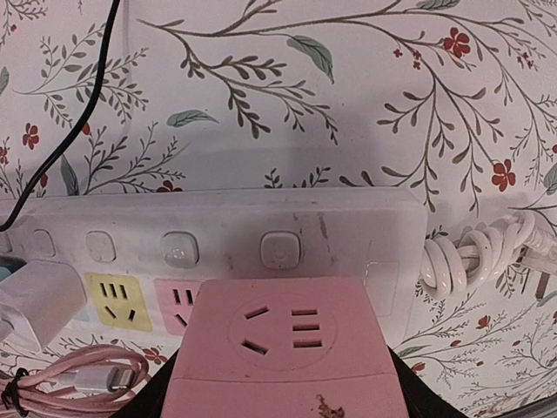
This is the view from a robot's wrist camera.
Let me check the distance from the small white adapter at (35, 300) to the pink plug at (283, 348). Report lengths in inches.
4.4
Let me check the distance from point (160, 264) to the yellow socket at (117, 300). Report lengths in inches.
1.5
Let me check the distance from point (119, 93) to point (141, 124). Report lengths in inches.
0.8
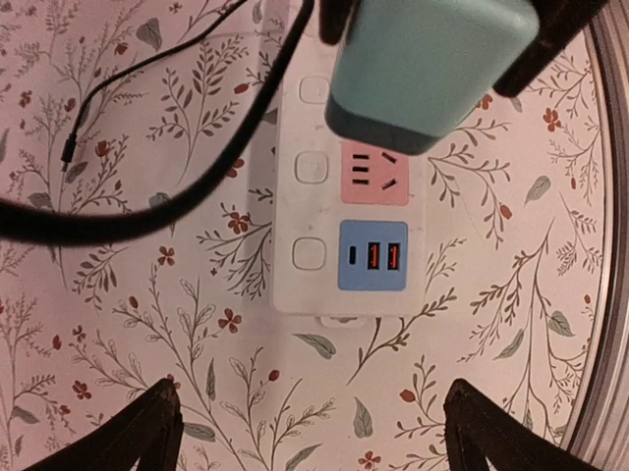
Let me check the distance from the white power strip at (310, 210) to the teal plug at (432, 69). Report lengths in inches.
4.6
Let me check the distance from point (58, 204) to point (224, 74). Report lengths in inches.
5.8
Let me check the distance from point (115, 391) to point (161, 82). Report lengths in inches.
8.3
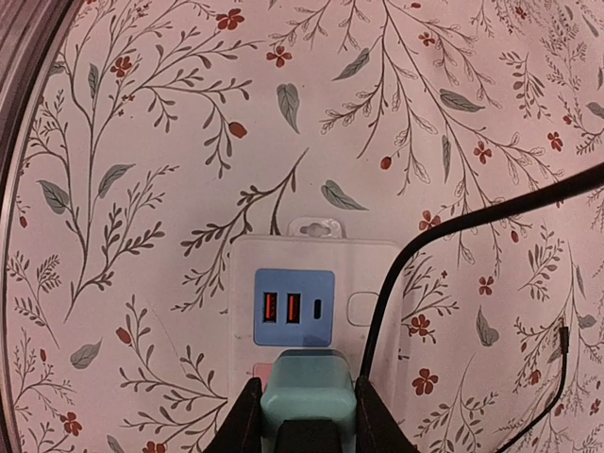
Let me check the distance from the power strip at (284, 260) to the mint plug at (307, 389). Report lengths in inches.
2.7
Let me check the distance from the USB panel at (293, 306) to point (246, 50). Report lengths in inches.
5.9
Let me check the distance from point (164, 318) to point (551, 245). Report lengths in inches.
9.9
